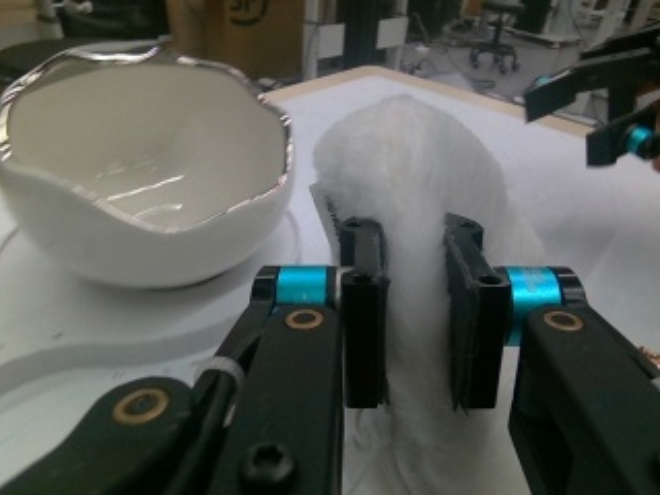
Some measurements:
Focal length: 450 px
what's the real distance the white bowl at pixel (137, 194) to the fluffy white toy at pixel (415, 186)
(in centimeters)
22 cm

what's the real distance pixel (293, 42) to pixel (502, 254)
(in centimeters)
273 cm

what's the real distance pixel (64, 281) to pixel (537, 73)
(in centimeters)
365 cm

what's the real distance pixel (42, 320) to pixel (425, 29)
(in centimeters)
401 cm

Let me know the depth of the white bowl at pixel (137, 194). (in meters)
0.27 m

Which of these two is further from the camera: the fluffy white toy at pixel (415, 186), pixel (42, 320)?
pixel (42, 320)

